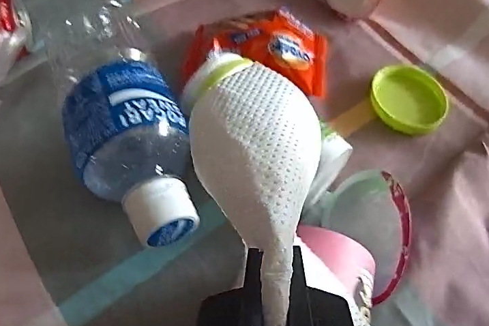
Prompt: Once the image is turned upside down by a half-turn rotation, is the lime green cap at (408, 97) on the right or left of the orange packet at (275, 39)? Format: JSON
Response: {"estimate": "left"}

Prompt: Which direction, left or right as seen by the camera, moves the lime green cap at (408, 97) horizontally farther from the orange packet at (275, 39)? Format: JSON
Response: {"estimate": "right"}

